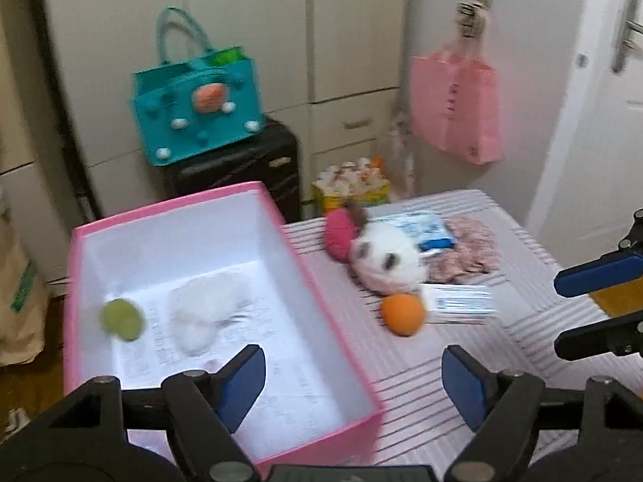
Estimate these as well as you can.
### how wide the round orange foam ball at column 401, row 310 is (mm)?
~45 mm.

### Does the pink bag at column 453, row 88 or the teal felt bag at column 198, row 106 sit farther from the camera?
The pink bag.

